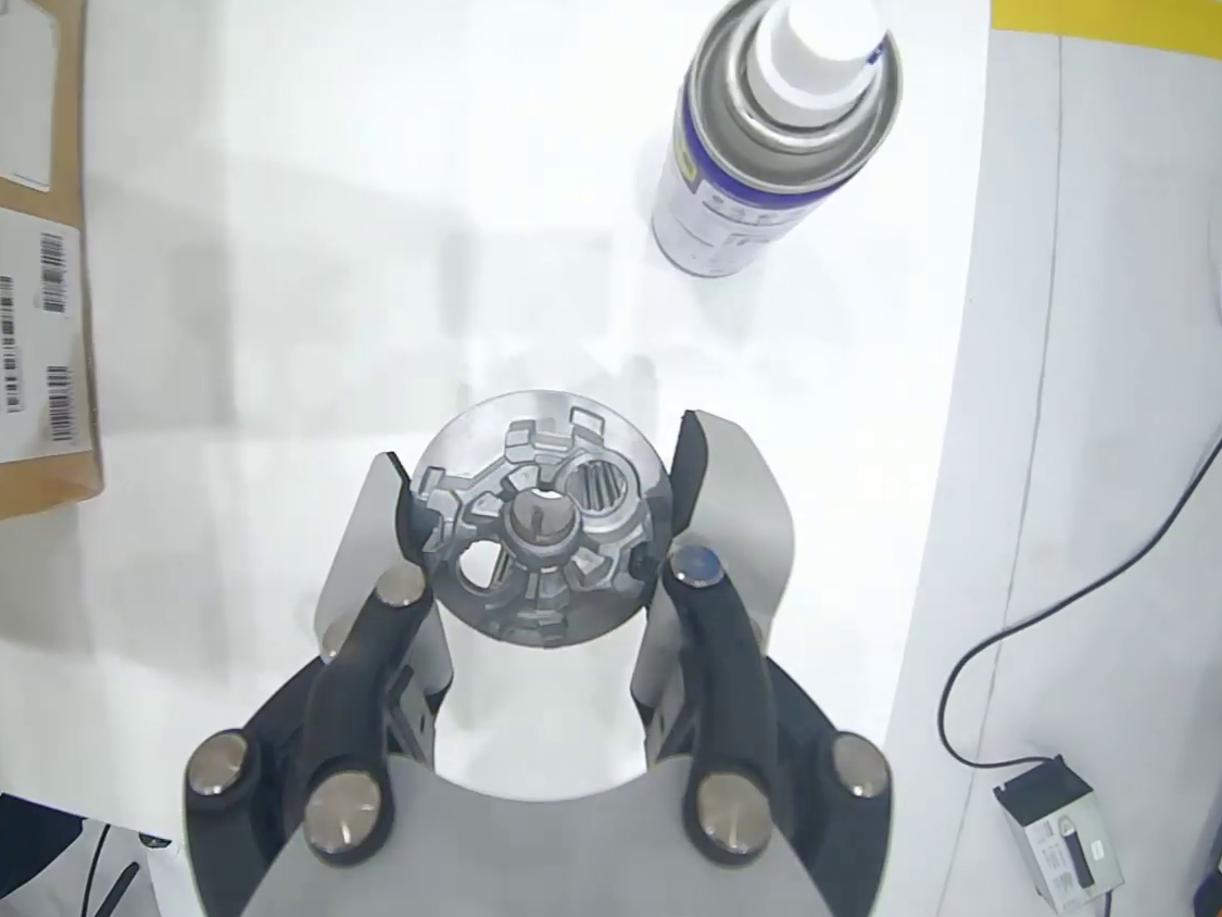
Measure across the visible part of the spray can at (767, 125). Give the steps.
Real span ≈ 4.3 cm
Opposite edges: (698, 46), (828, 196)
Span in pixels = √((828 − 698)² + (196 − 46)²) = 198 px
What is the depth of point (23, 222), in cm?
19.6
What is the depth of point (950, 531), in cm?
75.0
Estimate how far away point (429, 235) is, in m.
0.212
